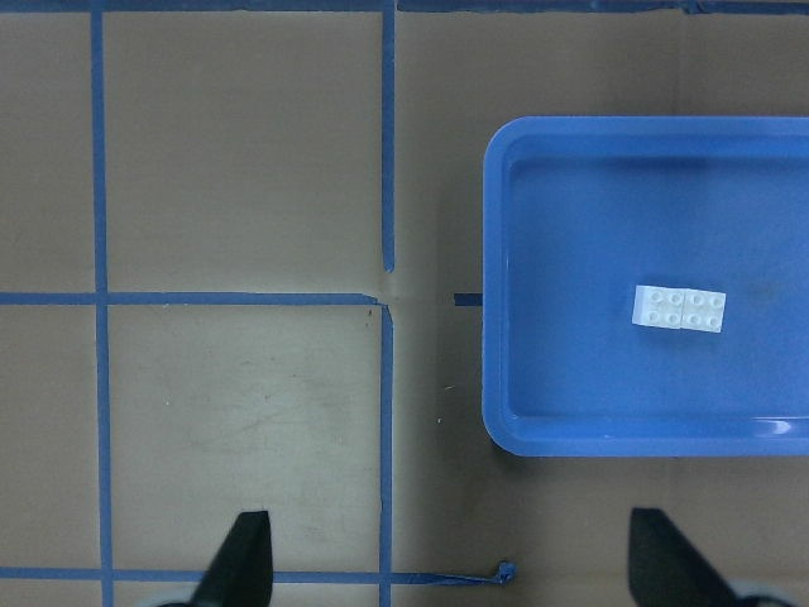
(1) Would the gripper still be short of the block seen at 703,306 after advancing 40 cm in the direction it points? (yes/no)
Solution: No.
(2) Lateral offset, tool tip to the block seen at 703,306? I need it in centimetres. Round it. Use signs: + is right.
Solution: +22
